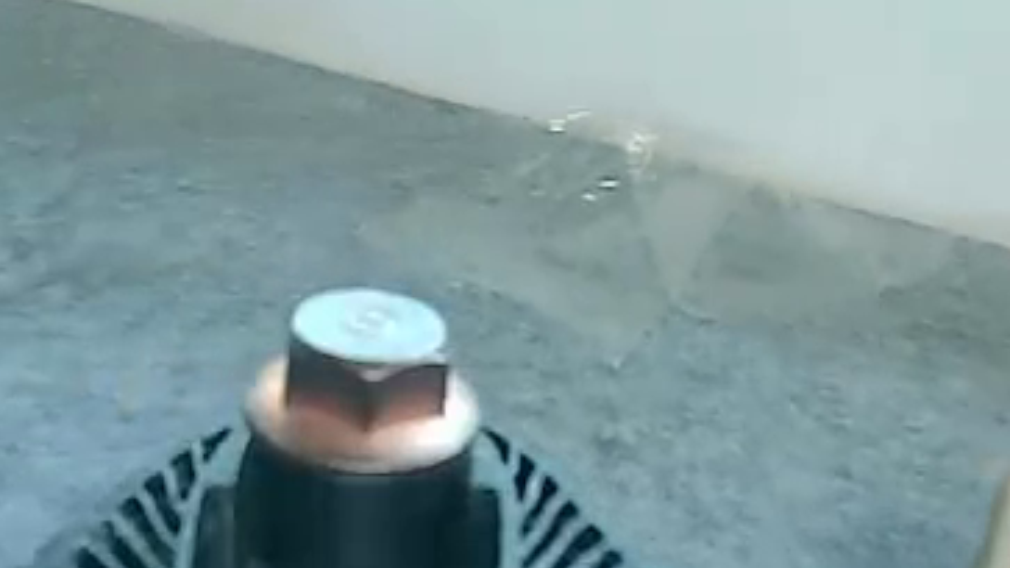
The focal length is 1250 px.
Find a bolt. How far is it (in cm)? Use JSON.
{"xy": [368, 363], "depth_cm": 10.7}
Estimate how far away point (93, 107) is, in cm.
52.1
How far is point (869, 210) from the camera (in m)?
0.472
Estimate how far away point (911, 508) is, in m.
0.328
